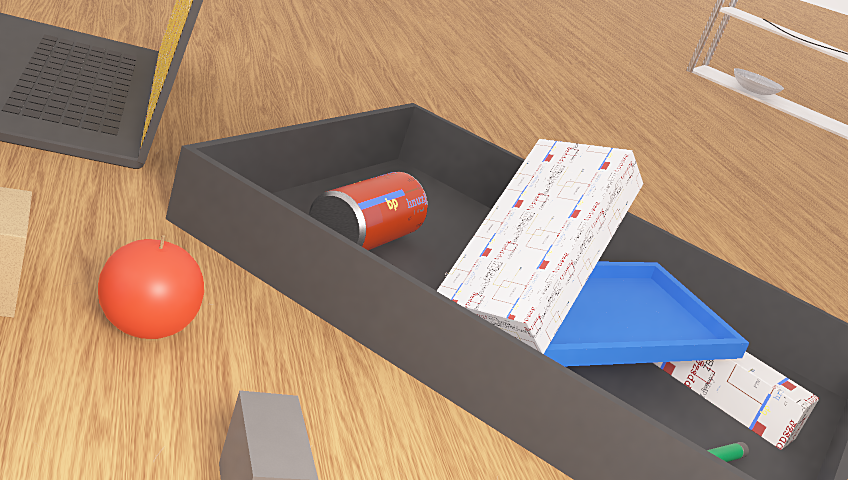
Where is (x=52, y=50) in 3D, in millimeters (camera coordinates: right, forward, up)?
(-442, 1140, 225)

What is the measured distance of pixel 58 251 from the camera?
780 millimetres

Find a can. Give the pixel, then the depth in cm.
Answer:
[373, 209], 89.9 cm

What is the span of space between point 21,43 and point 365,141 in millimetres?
423

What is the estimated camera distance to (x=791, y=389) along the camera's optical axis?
0.86m

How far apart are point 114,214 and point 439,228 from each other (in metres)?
0.35

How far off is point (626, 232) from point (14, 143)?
644mm

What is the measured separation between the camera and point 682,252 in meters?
1.05

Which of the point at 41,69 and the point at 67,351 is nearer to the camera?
the point at 67,351

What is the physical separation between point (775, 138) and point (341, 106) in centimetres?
111.9

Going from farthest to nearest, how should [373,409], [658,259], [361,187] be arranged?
1. [658,259]
2. [361,187]
3. [373,409]

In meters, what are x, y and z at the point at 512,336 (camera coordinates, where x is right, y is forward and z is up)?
(0.068, 0.732, -0.074)

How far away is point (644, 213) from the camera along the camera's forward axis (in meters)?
1.33

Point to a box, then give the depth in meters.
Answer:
[544, 238], 0.788 meters

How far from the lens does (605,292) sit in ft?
3.01

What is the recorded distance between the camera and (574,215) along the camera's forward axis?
793mm

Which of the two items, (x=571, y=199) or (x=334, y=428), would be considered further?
(x=571, y=199)

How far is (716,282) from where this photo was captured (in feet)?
3.39

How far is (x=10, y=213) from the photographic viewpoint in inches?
26.67
